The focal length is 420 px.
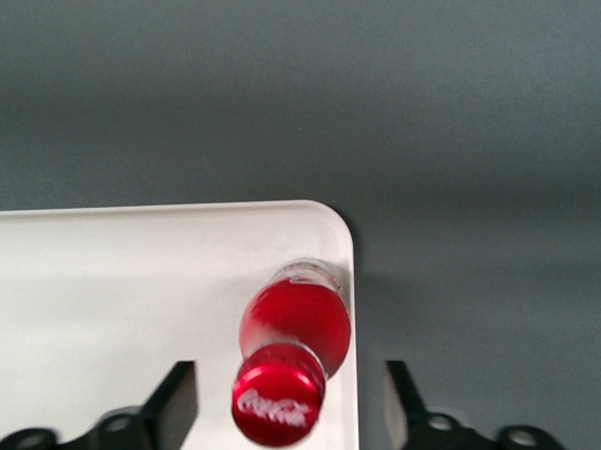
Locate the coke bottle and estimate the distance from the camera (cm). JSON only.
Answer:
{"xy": [290, 354], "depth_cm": 12.8}

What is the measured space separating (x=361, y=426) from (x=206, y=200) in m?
0.20

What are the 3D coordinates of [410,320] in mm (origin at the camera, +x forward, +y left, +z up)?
(303, -81, -71)

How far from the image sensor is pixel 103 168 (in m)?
0.31

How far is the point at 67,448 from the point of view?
102 mm

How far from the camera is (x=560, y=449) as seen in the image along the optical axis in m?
0.09

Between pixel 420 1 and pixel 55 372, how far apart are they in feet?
1.26

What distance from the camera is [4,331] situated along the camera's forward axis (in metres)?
0.31

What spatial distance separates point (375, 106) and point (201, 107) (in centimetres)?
12.7

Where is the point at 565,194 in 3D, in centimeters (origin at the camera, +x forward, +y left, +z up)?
(30.3, -19.7, 2.3)

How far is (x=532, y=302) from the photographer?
0.990 ft

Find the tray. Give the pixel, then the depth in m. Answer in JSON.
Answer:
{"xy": [101, 310], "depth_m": 0.306}

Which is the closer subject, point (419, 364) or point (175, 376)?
point (175, 376)

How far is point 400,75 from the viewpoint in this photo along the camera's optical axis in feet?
1.00

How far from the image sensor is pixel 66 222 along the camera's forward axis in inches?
12.11

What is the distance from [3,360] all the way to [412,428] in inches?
12.78

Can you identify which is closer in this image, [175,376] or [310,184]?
[175,376]

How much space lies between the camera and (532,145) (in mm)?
304
